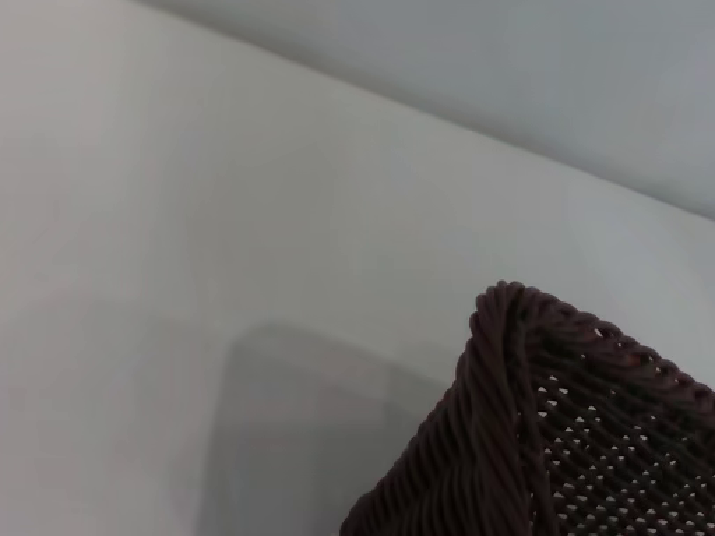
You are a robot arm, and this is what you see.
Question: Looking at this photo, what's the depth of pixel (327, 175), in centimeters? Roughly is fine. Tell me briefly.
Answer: Pixel (327, 175) sits 42 centimeters from the camera.

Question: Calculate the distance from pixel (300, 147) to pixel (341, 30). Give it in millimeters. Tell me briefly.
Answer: A straight line from pixel (300, 147) to pixel (341, 30) would be 87 millimeters long.

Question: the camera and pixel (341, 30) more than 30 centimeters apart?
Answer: yes

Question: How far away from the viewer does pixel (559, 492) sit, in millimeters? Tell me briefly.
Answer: In this image, the depth of pixel (559, 492) is roughly 332 millimeters.

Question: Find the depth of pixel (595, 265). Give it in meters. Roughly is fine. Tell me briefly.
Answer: The estimated depth of pixel (595, 265) from the camera is 0.54 meters.

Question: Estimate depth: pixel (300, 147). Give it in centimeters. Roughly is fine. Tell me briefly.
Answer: Seen from the camera, pixel (300, 147) lies at a depth of 42 centimeters.

